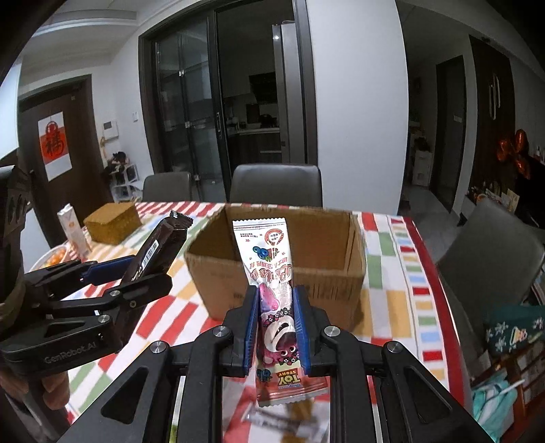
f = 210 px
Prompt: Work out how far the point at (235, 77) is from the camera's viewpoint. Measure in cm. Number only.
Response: 284.3

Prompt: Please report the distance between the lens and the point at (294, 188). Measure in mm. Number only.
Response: 781

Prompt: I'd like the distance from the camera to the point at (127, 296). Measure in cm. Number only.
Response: 10.0

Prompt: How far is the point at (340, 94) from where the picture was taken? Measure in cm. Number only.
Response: 102.3

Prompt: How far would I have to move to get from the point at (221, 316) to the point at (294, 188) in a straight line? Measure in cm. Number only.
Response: 57.5

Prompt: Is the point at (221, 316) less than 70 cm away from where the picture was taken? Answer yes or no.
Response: yes

